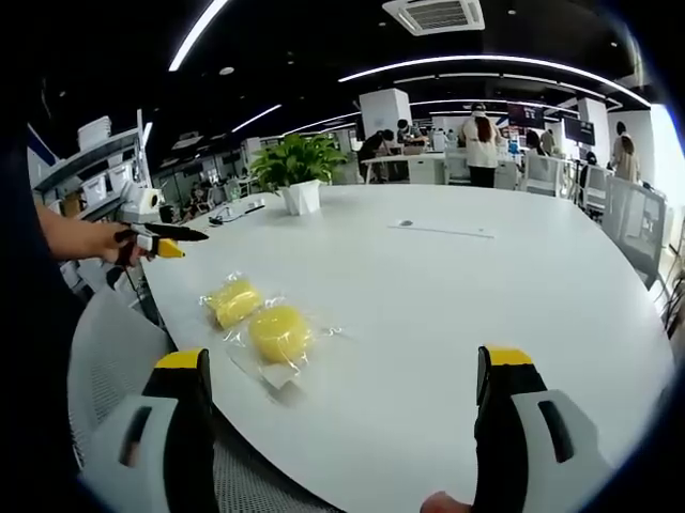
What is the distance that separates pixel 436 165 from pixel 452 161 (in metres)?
0.27

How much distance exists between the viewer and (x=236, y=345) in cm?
28.6

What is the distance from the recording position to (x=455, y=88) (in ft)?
13.59

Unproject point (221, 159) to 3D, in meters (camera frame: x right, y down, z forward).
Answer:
(-3.505, -2.660, 5.361)

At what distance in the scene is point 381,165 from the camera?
3.79m

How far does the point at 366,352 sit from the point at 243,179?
6118 mm

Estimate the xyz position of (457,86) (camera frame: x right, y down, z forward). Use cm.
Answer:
(285.4, -420.7, 397.9)

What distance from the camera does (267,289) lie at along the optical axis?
0.42 meters

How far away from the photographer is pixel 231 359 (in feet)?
0.86

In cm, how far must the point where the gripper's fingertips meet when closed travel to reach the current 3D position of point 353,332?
16.8

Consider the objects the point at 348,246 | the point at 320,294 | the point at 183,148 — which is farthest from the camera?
the point at 183,148

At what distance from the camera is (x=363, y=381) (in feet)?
0.71

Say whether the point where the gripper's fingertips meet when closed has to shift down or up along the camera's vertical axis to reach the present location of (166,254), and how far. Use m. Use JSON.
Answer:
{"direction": "up", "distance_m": 0.052}

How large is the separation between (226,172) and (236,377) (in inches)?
262.22

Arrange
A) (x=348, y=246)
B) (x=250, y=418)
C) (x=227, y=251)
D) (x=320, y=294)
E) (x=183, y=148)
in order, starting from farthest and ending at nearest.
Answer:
(x=183, y=148), (x=227, y=251), (x=348, y=246), (x=320, y=294), (x=250, y=418)

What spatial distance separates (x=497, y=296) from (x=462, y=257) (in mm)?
140

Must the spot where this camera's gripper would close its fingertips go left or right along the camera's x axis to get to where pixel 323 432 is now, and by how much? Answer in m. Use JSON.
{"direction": "left", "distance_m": 0.031}

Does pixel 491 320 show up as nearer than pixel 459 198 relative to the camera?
Yes

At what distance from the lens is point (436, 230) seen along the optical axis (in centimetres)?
56.1

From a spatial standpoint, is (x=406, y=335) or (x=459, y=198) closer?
(x=406, y=335)

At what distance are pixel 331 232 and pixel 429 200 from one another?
444mm

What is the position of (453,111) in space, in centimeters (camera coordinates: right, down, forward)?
(307.4, -398.4, 490.2)

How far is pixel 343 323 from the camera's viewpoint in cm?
31.0

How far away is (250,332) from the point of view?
267 millimetres

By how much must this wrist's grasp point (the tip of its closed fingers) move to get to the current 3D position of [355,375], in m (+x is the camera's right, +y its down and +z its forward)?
(0.002, 0.082, 0.098)

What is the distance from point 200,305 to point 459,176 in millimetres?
3343

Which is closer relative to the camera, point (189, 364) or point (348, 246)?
point (189, 364)
